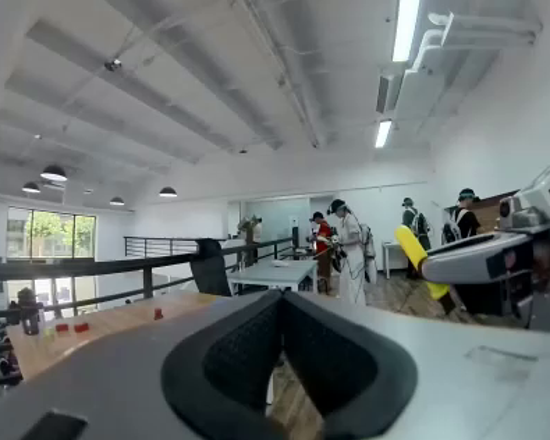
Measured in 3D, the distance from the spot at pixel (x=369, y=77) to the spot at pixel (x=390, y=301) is 3.62 meters.
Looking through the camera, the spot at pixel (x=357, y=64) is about 2.46 meters away.
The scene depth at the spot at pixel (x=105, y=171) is 5.70 meters.
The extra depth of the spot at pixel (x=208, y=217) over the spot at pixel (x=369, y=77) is 3.76 meters.
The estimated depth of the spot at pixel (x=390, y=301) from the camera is 3.10 meters.
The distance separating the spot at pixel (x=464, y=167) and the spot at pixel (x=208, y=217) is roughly 6.69 meters.
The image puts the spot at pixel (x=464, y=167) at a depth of 3.14 meters.
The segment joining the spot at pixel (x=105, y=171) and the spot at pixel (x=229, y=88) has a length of 5.50 meters.
